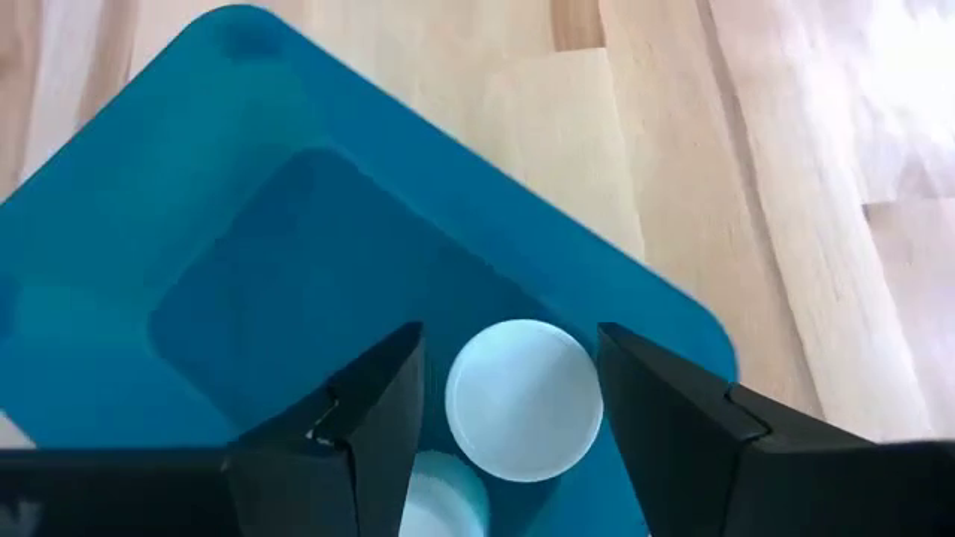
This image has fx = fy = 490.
Against the white bottle cap seen at (525, 400), in depth from the camera, the basket seen at (224, 224) is farther.
The horizontal direction the white bottle cap seen at (525, 400) must move in the image to reach the basket seen at (224, 224) is left.
Sliding the white bottle cap seen at (525, 400) over to the basket seen at (224, 224) would move it in the image in this vertical direction: up.
